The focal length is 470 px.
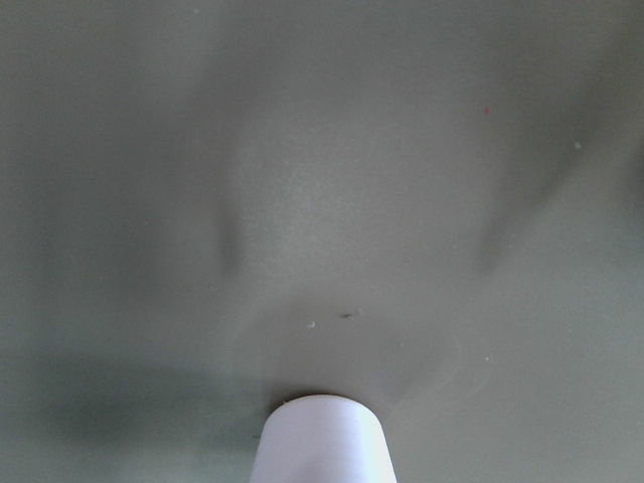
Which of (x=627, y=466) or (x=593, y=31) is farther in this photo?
(x=627, y=466)

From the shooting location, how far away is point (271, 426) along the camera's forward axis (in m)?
0.217

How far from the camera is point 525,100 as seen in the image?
13.9cm

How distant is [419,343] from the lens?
0.199m

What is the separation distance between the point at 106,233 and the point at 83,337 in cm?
5.8

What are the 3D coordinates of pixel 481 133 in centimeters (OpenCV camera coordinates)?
(4.9, -3.3, 14.5)

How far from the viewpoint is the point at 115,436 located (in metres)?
0.236

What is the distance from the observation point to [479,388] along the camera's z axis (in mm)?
216

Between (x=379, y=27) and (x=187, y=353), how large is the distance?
0.493ft

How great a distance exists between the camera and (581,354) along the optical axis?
0.203 m

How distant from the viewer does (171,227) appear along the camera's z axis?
0.164m

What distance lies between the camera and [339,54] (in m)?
0.131

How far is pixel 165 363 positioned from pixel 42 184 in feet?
0.302

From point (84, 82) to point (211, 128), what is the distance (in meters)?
0.038

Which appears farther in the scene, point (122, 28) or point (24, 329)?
point (24, 329)

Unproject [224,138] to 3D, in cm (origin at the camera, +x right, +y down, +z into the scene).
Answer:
(-3.1, -3.2, 14.5)

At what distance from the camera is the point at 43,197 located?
15.7 centimetres

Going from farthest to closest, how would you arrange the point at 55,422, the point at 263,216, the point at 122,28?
1. the point at 55,422
2. the point at 263,216
3. the point at 122,28

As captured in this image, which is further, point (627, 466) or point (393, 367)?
point (627, 466)

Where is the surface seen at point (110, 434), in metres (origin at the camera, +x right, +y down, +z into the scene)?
(-0.108, 0.098, 0.235)

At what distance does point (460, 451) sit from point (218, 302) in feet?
0.510

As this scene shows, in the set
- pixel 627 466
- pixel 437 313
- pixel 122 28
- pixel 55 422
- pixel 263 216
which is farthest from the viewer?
pixel 627 466

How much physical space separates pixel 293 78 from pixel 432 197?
0.060 m
